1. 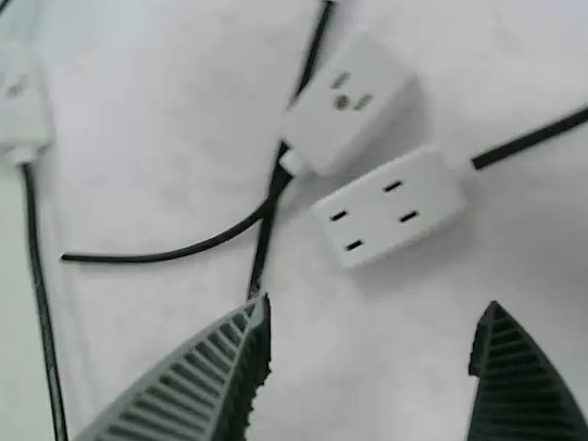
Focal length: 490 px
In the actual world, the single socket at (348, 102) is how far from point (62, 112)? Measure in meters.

0.131

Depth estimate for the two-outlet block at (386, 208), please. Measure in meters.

0.168

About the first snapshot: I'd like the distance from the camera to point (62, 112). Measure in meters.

0.219

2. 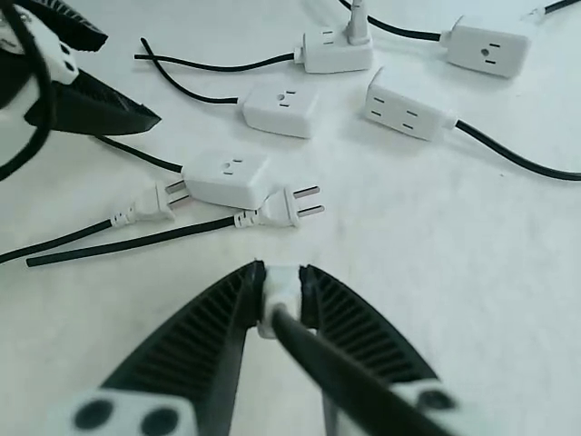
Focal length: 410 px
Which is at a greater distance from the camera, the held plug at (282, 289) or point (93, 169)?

point (93, 169)

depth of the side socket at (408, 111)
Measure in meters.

0.242

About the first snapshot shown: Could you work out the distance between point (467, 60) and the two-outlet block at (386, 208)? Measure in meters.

0.058

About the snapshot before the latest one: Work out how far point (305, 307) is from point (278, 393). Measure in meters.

0.038

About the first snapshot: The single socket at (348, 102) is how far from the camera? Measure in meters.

0.170

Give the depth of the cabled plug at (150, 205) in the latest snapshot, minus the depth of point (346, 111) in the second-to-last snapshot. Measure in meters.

0.078

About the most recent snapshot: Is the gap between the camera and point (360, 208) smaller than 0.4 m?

yes

